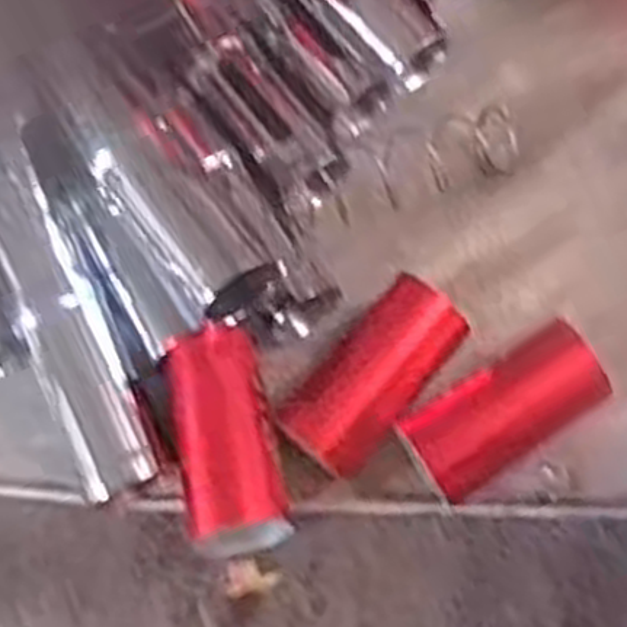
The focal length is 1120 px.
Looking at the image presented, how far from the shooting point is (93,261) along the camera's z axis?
1.204ft

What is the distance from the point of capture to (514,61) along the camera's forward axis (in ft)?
1.315

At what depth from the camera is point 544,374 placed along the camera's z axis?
13.00 inches

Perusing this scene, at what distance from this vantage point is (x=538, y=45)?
0.402 metres

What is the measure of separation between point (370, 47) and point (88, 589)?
193 millimetres

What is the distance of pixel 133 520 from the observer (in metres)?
0.361

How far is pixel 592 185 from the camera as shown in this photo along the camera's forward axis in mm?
375

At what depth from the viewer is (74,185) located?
37.5 cm

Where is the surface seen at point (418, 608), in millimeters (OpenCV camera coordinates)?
(31, 87, 340)

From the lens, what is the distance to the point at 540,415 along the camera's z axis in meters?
0.328

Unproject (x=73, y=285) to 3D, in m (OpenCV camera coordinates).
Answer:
(-0.075, -0.009, 0.359)

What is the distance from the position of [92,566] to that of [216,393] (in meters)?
0.067

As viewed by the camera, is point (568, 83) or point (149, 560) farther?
point (568, 83)

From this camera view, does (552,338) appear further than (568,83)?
No

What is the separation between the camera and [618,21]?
0.399 m

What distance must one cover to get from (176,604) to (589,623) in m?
0.123

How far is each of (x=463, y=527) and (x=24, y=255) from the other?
0.528 ft

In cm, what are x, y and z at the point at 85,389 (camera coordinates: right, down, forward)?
(-6.9, 2.2, 35.1)

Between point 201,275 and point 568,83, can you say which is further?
point 568,83

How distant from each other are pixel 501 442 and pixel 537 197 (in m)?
0.094
